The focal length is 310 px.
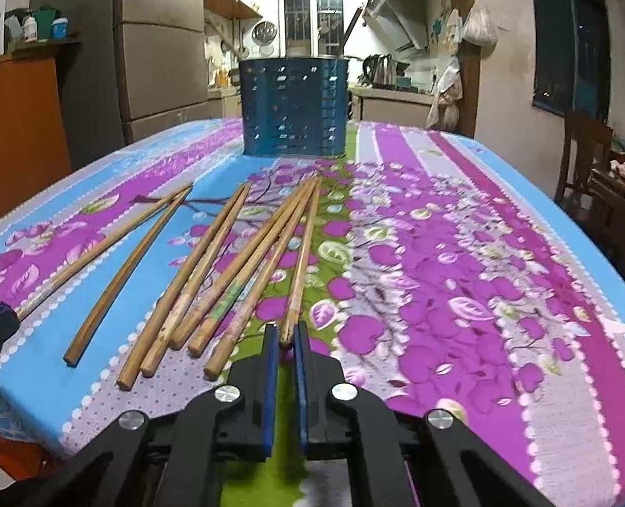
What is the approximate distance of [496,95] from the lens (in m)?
1.212

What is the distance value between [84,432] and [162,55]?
120.3 centimetres

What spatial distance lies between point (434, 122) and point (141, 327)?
170.3 centimetres

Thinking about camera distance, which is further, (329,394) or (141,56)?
(141,56)

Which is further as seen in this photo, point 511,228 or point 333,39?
point 333,39

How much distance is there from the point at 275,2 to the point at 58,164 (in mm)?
3240

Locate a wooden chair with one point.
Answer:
[585, 155]

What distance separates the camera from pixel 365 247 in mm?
218

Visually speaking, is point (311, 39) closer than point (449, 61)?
No

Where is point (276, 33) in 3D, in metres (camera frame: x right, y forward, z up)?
(-0.350, 2.858, 2.537)

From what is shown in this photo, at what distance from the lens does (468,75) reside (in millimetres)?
1219

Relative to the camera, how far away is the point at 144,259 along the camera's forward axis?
0.654 ft

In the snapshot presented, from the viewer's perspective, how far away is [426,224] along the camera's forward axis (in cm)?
25.3

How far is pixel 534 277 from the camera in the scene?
0.192m

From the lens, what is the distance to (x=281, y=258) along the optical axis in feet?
0.672

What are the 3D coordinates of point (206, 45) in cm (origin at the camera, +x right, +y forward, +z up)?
(-94.0, 227.0, 195.7)

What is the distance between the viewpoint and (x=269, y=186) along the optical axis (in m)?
0.316

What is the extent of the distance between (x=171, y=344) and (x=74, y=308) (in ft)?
0.275
